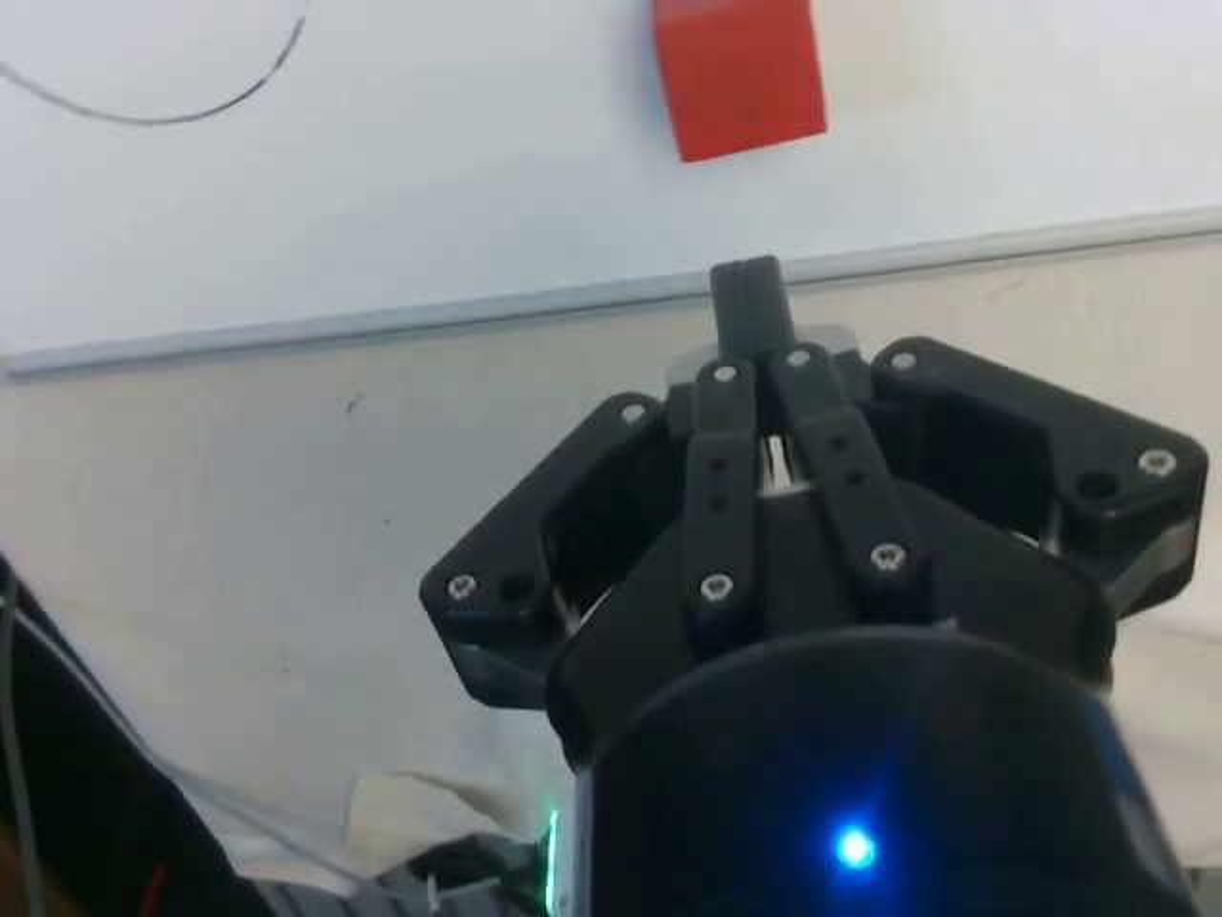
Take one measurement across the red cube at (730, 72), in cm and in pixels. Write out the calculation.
Actual span: about 4.9 cm
Edge pixels: (662, 83), (817, 59)
Span in pixels = sqrt((817 - 662)^2 + (83 - 59)^2) = 157 px
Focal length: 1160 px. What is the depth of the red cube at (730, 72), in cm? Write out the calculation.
Distance from the camera = focal length * actual span / span in pixels = 1160 * 4.9 / 157 = 36.2 cm
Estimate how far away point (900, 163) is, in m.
0.44
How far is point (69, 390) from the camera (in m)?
0.56
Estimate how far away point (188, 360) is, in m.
0.53
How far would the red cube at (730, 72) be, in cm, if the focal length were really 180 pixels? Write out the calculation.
Distance from the camera = focal length * actual span / span in pixels = 180 * 4.9 / 157 = 5.6 cm
